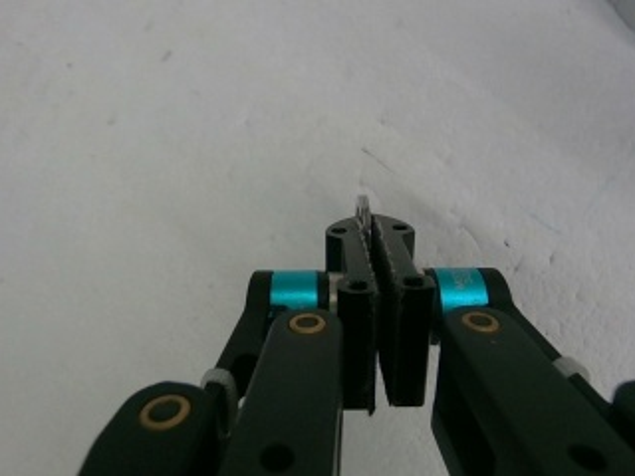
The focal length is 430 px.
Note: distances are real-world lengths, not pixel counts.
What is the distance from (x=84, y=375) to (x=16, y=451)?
0.05 metres

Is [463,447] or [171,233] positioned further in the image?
[171,233]

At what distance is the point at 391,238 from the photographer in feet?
0.31

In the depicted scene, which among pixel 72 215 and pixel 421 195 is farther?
pixel 72 215

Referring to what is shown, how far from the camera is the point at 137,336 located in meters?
0.16

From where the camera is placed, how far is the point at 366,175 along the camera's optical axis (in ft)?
0.47

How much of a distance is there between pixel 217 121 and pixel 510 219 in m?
0.10

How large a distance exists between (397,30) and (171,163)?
0.301 feet

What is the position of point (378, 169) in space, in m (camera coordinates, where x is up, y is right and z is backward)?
(0.022, 0.020, -0.141)

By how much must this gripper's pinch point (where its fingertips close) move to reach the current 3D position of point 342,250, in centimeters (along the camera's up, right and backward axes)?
(0.4, -0.4, 1.5)

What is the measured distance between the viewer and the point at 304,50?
0.15m

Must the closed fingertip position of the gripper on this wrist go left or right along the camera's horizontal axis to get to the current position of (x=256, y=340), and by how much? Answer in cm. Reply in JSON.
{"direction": "left", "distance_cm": 2.1}

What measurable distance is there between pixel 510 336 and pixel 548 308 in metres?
0.07

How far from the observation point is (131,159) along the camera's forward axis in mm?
164

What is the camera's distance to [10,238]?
177 mm

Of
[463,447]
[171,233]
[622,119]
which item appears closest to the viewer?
[463,447]

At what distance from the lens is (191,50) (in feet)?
0.52

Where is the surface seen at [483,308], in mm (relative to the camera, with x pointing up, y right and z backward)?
(-12, 29, -75)

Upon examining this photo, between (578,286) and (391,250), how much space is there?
72mm

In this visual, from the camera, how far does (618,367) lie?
4.83 inches

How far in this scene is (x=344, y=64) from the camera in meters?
0.14

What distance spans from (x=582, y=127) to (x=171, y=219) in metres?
0.14

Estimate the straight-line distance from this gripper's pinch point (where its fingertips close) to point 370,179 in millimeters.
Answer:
40

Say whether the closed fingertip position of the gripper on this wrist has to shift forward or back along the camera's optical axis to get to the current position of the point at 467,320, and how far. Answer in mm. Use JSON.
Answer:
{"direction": "back", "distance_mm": 41}

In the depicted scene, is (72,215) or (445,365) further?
(72,215)

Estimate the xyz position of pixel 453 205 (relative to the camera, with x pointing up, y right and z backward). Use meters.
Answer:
(0.010, 0.043, -0.135)

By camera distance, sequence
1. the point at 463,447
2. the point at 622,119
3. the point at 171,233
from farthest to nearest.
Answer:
the point at 171,233 → the point at 622,119 → the point at 463,447
